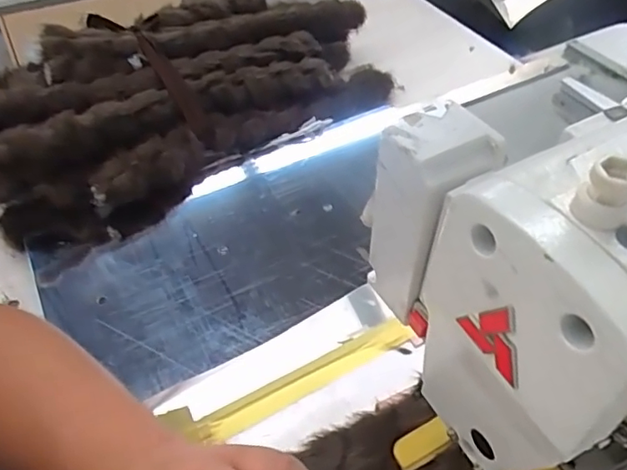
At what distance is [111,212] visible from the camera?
580 mm

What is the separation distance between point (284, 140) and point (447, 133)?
0.406 m

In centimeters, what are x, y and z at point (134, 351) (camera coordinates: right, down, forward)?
(-15.3, 10.0, 46.7)

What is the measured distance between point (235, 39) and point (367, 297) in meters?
0.362

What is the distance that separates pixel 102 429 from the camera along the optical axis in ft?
1.037

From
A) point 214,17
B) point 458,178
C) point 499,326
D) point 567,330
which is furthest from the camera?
point 214,17

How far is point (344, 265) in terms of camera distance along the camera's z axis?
20.81 inches

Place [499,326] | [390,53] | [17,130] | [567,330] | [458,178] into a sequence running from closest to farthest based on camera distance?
[567,330] < [499,326] < [458,178] < [17,130] < [390,53]

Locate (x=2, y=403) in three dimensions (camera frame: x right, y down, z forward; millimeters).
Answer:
(-200, 108, 349)

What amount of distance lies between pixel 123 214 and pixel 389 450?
1.197 feet

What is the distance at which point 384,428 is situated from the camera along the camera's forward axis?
40.9cm

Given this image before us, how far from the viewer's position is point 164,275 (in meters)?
0.525

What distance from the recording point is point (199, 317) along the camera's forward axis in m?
0.488

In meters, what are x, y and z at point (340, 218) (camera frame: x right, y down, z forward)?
(0.027, -0.017, 0.567)

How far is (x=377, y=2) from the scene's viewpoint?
36.45 inches

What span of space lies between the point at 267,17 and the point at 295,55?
6.2 centimetres

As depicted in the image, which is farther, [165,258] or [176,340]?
[165,258]

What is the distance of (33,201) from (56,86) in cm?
12.2

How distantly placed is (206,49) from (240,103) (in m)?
0.081

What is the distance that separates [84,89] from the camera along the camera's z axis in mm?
572

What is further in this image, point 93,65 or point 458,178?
point 93,65

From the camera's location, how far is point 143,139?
22.88 inches

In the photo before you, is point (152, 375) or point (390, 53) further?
point (390, 53)
